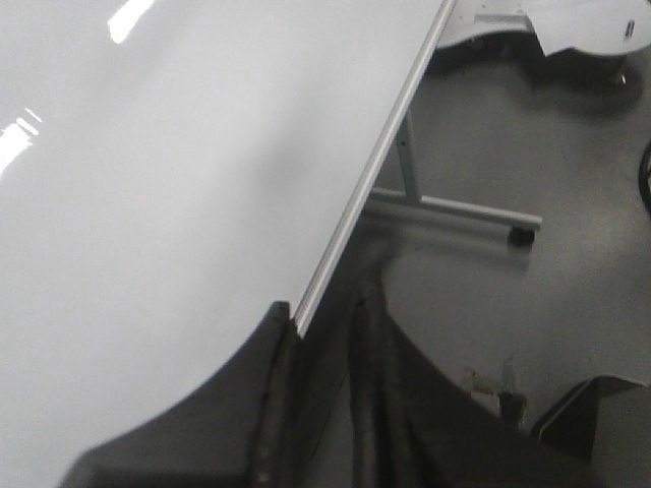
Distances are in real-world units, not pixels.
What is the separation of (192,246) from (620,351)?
41.54 inches

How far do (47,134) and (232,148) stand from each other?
0.132m

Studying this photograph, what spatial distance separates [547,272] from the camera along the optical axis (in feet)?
4.047

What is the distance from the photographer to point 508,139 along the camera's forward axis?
1513 millimetres

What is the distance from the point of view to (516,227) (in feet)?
4.016

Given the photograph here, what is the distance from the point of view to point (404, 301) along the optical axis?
1275 mm

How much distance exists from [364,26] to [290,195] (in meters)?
0.214

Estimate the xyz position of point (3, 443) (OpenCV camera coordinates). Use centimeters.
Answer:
(-18.7, 12.9, 29.0)

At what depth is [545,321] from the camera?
116.3 cm

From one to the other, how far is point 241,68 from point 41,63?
0.150 m

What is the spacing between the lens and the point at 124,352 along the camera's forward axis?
33.7cm

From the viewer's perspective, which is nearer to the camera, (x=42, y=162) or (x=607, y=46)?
(x=42, y=162)

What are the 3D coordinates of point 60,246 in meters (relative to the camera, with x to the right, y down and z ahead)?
(-0.170, 0.016, 0.321)

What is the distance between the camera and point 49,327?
31.3cm

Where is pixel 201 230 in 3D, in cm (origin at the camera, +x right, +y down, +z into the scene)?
(-9.5, 0.7, 38.2)

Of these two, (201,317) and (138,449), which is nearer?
(138,449)

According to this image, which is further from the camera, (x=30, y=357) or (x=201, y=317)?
(x=201, y=317)

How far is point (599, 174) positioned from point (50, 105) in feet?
4.556

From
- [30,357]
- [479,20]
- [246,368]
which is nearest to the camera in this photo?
[246,368]

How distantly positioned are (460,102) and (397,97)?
1.187 meters

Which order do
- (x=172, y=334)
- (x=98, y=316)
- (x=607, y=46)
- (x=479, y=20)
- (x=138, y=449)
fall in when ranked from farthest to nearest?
1. (x=479, y=20)
2. (x=607, y=46)
3. (x=172, y=334)
4. (x=98, y=316)
5. (x=138, y=449)

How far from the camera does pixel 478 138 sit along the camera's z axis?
1.543 metres

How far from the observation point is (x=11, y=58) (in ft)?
1.038
